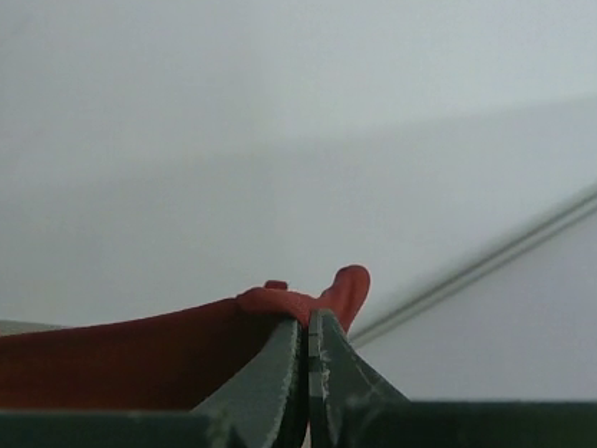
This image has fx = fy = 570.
1. Compute the depth of pixel (111,79) in camera coordinates.
A. 157.3 cm B. 83.0 cm C. 298.1 cm D. 43.8 cm
D
2. Is it pixel (270,147) or pixel (577,316) that's farther from the camera?
A. pixel (577,316) B. pixel (270,147)
A
3. How far apart, point to point, are pixel (111,79) and pixel (580,198)?
A. 129.3 cm B. 75.9 cm C. 220.3 cm
B
4. depth from camera for pixel (580,198)
A. 57.0 cm B. 89.6 cm C. 140.6 cm
B
5. From pixel (98,96), how far is pixel (270,147)?
A. 8.4 cm B. 17.4 cm C. 5.9 cm D. 12.1 cm
B
6. Pixel (71,160) and pixel (577,316): distance?
A. 77.3 cm B. 48.9 cm
A
